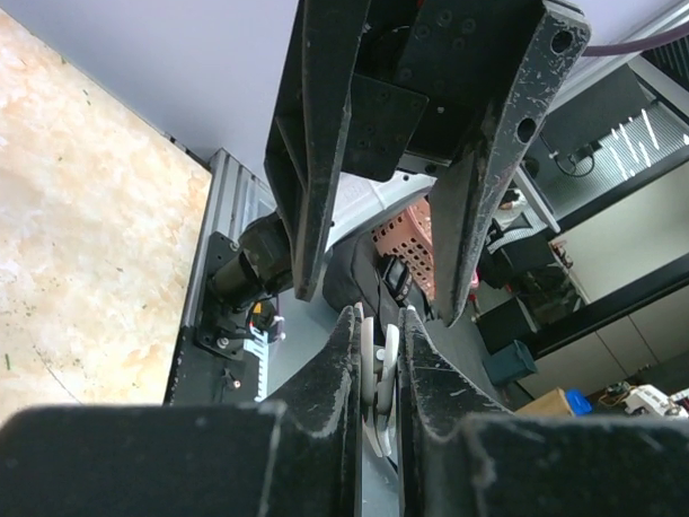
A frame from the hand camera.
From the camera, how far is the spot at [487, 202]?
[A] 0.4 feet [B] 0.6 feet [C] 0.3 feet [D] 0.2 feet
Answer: B
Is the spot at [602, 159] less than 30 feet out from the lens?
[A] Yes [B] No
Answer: A
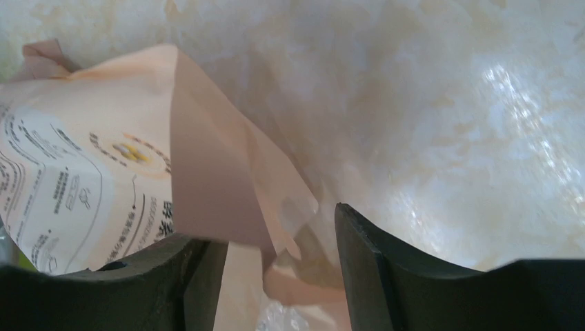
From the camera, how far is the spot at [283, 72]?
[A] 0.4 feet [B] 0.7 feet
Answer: B
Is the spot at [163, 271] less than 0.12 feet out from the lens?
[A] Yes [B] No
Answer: B
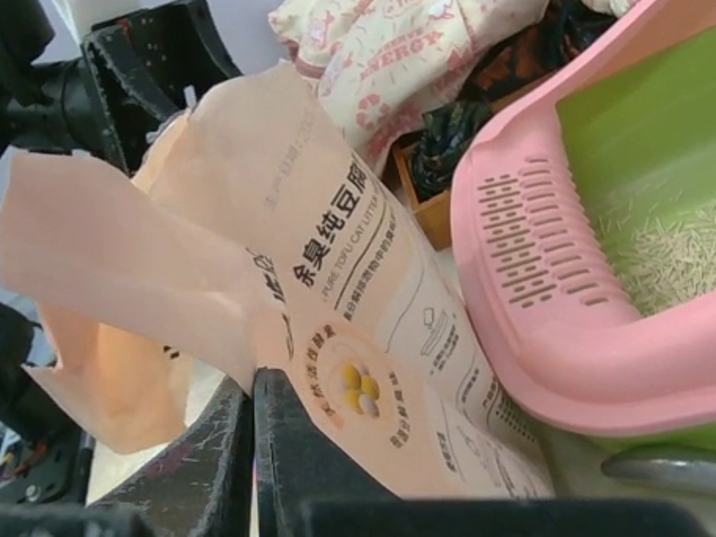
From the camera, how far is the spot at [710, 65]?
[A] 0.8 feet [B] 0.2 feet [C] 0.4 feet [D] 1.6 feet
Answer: D
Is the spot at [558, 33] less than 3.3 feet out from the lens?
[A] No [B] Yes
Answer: B
